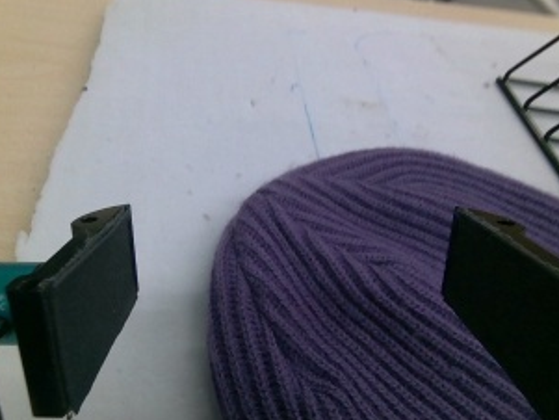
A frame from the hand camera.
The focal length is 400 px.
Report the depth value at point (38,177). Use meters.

0.198m

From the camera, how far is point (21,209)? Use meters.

0.185m

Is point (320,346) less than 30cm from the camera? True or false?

True

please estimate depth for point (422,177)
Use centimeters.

19.3cm

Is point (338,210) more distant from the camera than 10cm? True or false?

True

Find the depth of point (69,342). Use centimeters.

6.6cm

